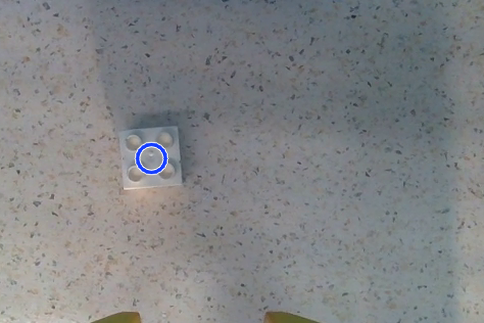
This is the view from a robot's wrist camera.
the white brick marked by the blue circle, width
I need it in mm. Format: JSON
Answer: {"answer_mm": 31}
